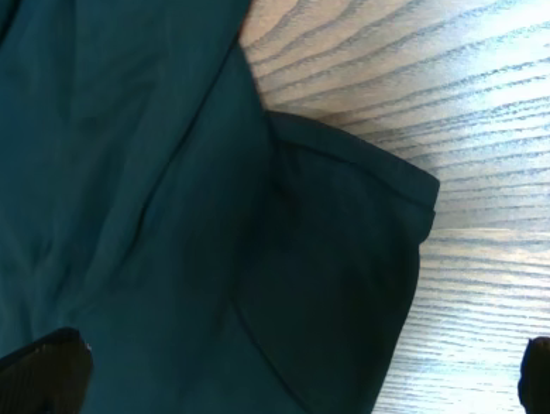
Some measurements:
Am I, at my fingertips, closer than 10 cm to the black garment @ (93,198)? (yes/no)
No.
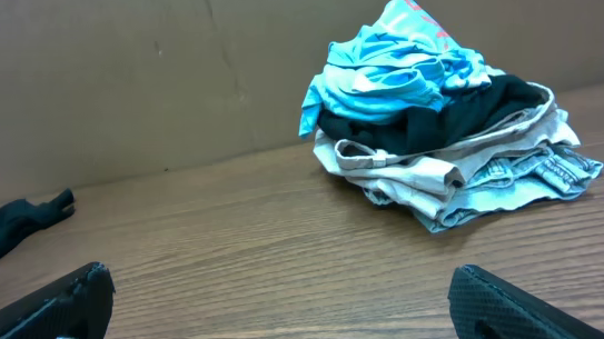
Am I, at my fingertips, closer than 10 cm to the black garment @ (425,130)? (yes/no)
No.
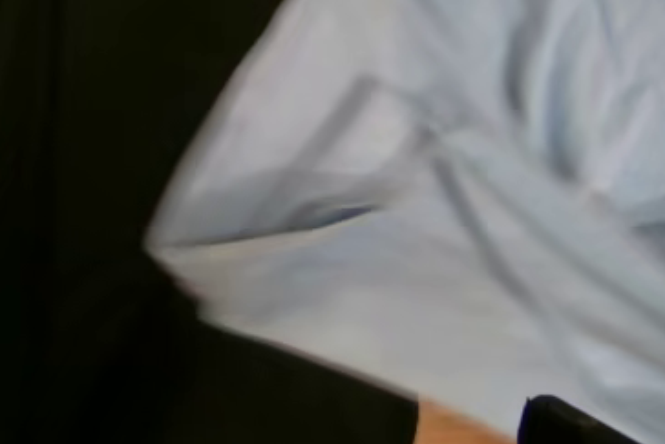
Am I, at my fingertips, closer than 12 cm to the black garment @ (17,397)? (yes/no)
No.
